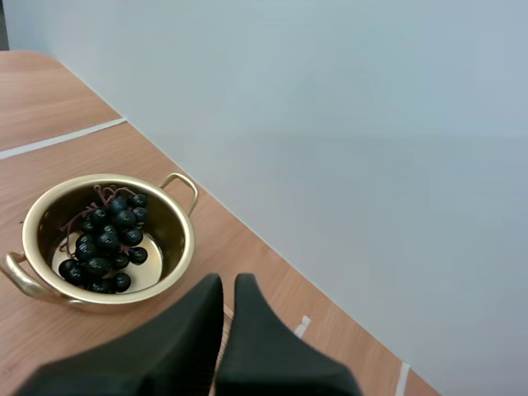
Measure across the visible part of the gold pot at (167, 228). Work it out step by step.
Physical size ≈ 15.3 cm
Edges: (98, 174), (100, 312)
Apparent size = sqrt((100 - 98)^2 + (312 - 174)^2) = 138 px
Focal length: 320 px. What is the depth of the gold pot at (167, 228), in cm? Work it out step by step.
Depth = focal length * physical size / apparent size = 320 * 15.3 / 138 = 35.5 cm
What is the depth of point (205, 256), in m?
0.453
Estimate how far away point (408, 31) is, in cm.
30.0
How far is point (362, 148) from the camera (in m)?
0.374
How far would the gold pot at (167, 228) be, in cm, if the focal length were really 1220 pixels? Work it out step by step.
Depth = focal length * physical size / apparent size = 1220 * 15.3 / 138 = 135.3 cm
